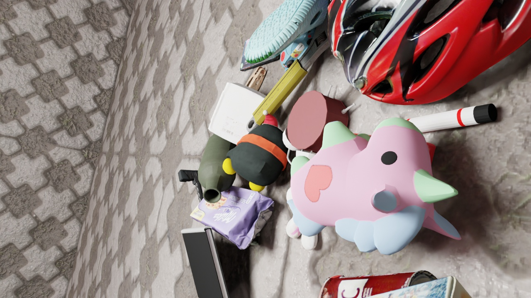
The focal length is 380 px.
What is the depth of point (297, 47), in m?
0.69
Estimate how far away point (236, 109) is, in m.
0.73
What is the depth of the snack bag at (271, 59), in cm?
82.9
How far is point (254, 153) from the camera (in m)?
0.61
